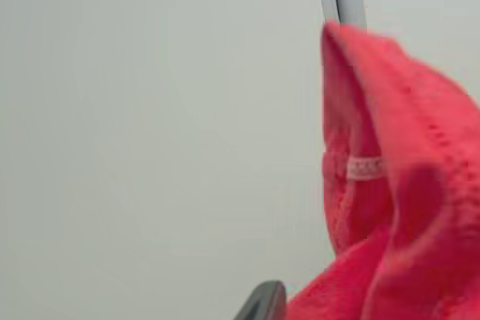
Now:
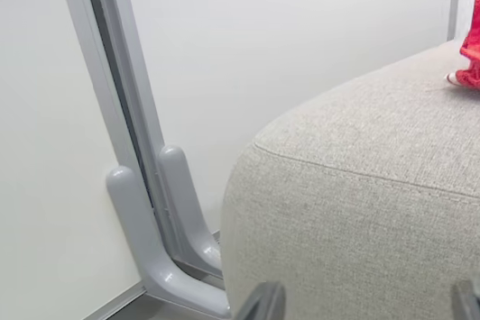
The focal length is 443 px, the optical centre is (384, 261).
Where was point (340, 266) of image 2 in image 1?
out of view
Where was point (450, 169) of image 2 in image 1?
out of view
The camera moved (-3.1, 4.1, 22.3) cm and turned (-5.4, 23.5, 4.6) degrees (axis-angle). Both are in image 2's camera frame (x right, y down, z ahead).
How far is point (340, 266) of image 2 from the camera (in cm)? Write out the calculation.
Match in image 1: out of view, so can't triangulate
Estimated depth ~ 31.6 cm
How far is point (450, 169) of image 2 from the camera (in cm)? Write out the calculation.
Match in image 1: out of view, so can't triangulate
Estimated depth ~ 28.6 cm
